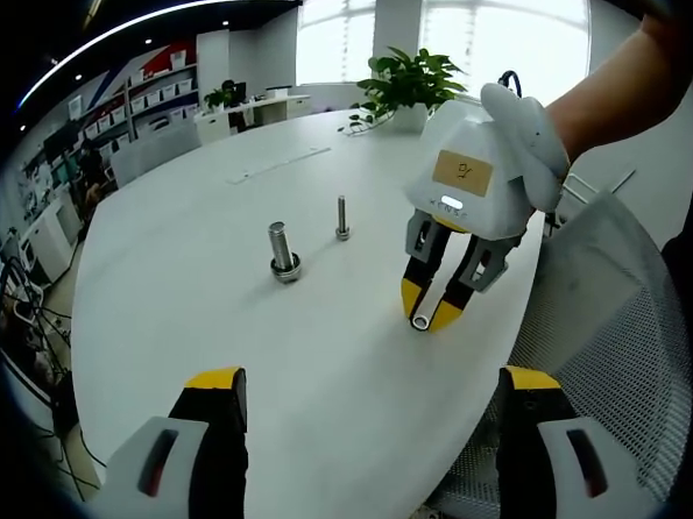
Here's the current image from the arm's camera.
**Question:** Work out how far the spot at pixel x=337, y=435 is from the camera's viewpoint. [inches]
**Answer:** Around 6.1 in

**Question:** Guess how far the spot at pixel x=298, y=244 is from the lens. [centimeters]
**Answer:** Around 33.0 cm

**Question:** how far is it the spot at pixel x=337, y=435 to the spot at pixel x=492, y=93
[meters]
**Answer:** Around 0.233 m

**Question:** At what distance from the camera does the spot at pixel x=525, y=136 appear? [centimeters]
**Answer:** Around 6.6 cm

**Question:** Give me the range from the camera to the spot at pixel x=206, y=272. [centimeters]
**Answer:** Around 29.2 cm

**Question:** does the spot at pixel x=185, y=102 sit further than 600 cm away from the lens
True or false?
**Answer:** False

